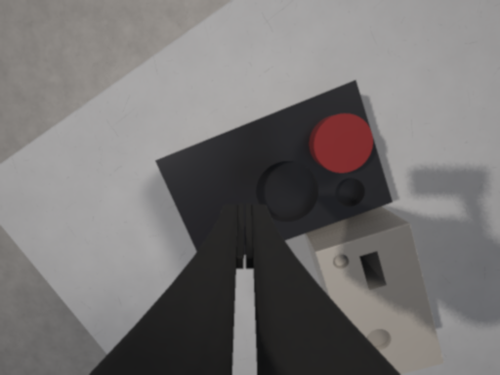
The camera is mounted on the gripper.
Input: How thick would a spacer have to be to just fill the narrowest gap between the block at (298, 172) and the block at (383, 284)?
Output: 0.009 meters
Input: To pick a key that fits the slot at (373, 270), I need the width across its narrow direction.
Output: 0.014 meters
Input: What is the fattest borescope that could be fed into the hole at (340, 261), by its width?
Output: 0.012 meters
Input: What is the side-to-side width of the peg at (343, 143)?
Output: 0.043 meters
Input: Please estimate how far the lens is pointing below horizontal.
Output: 79°
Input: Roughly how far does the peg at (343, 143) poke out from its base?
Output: 0.018 meters
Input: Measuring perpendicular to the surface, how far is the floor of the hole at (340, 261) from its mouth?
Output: 0.005 meters
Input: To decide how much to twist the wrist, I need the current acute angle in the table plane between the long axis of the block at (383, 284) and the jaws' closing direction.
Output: 71°
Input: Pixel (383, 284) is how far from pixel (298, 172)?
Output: 0.113 meters
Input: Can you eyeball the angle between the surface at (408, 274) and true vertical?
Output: 90°
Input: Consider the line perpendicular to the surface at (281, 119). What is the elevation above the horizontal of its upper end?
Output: 90°
